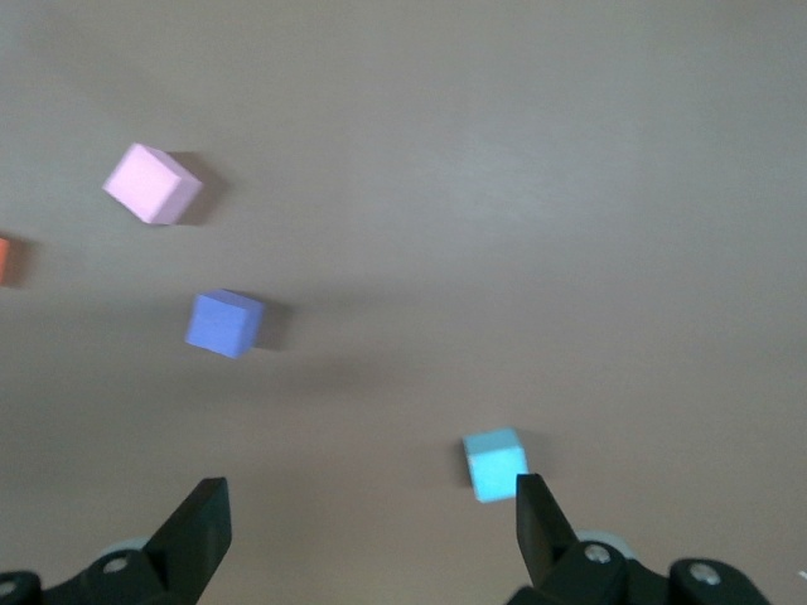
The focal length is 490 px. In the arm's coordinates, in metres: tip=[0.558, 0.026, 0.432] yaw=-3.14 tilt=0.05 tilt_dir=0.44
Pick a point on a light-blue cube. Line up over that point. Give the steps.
Light-blue cube: at (494, 453)
Where the gripper would land: (410, 304)
Error right in the image ≈ 0.099 m
Error up in the image ≈ -0.171 m
Image right, in the arm's axes = (cos(yaw), sin(yaw)) = (cos(-3.14), sin(-3.14)) = (-1.000, -0.002)
Image up, in the arm's axes = (-sin(yaw), cos(yaw)) = (0.002, -1.000)
Move = error right × image right + error up × image up = 0.099 × (-1.000, -0.002) + (-0.171) × (0.002, -1.000) = (-0.099, 0.171) m
Target = tip + move = (0.558, 0.026) + (-0.099, 0.171) = (0.459, 0.197) m
Distance to move = √((-0.099)² + 0.171²) = 0.198 m
Lined up already (within 0.02 m)? 0.198 ≥ 0.02, so no
